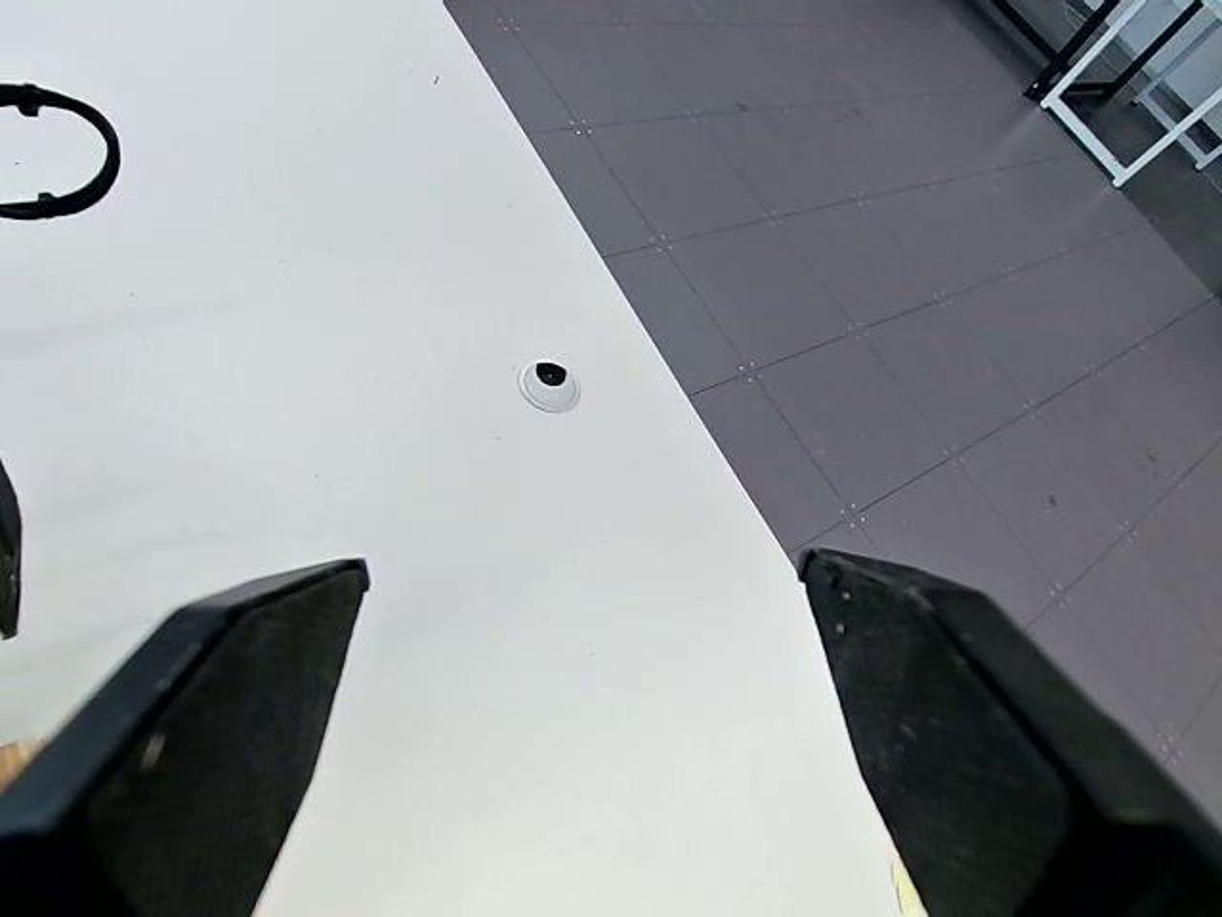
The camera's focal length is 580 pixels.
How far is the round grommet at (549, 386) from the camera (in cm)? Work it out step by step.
Actual span ≈ 5.4 cm
Edge pixels: (520, 386), (579, 386)
Apparent span = 579 − 520 = 59 px
Depth = focal length × actual span ÷ apparent span = 580 × 5.4 ÷ 59 = 53.1 cm
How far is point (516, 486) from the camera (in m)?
0.473
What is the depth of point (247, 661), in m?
0.068
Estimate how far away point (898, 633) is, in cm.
7.3
